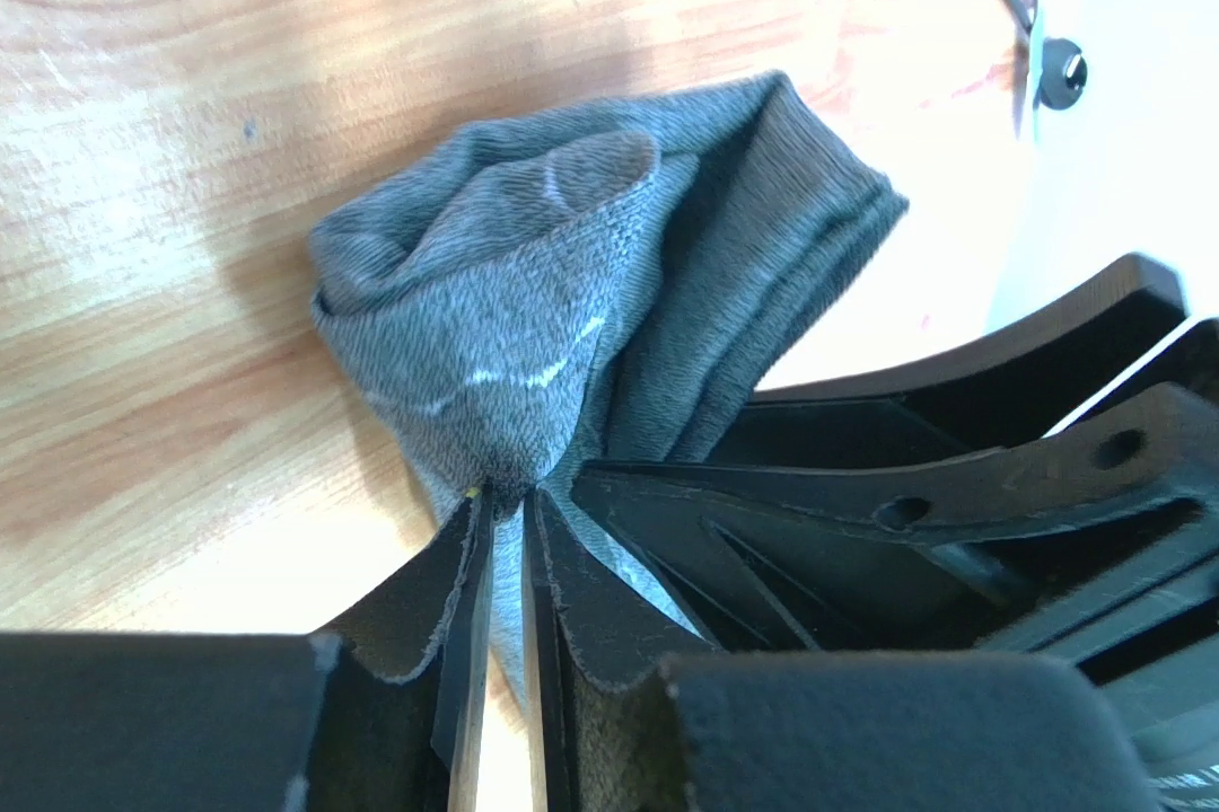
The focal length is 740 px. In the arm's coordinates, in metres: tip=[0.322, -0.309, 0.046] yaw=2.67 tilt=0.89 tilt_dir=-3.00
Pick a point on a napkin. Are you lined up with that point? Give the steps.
Napkin: pixel (542, 323)
Where the gripper would land if lowered vertically: (397, 447)
Offset right in the image ≈ 0.000 m
Offset up in the image ≈ 0.040 m
Image right, in the arm's axes = (cos(yaw), sin(yaw)) = (cos(2.67), sin(2.67)) = (-0.891, 0.454)
Image up, in the arm's axes = (-sin(yaw), cos(yaw)) = (-0.454, -0.891)
Move = offset right * image right + offset up * image up = 0.000 * (-0.891, 0.454) + 0.040 * (-0.454, -0.891) = (-0.018, -0.036) m
Goal = tip + move = (0.322, -0.309) + (-0.018, -0.036) = (0.304, -0.345) m
Length of the move = sqrt((-0.018)^2 + (-0.036)^2) = 0.040 m
Lined up (within 0.02 m)? 0.040 >= 0.02, so no
